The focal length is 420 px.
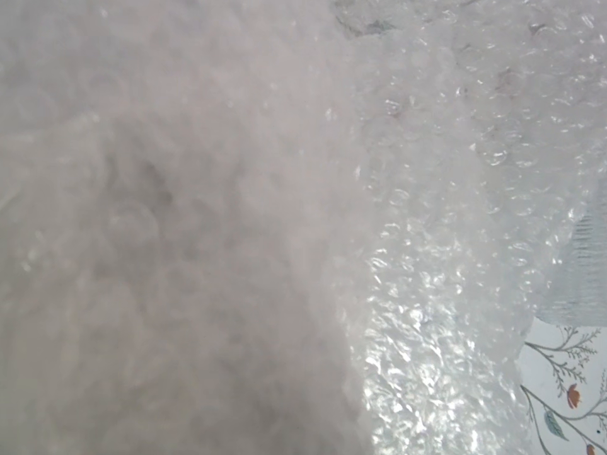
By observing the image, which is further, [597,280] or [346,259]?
[597,280]

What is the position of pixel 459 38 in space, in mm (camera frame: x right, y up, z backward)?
(62, 75, -208)

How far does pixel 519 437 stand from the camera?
8.39 inches

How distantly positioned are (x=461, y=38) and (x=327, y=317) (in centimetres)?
13.2

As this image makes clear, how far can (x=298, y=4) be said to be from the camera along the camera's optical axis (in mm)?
164

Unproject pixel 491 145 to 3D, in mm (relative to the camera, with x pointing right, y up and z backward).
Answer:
(77, 33, -214)

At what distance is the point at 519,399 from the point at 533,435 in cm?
1.9

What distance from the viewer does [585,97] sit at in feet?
0.828

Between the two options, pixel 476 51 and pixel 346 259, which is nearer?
pixel 346 259

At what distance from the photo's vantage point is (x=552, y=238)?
0.756ft

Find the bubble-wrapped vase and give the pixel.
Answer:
[137, 267]

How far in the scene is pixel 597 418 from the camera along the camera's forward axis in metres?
0.247

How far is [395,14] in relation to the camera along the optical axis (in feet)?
0.621

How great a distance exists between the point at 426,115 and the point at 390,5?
43 mm

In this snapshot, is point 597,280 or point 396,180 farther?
point 597,280

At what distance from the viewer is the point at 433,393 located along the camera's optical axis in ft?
0.608

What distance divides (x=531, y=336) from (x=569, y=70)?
0.400 ft

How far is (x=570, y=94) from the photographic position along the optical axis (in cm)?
24.7
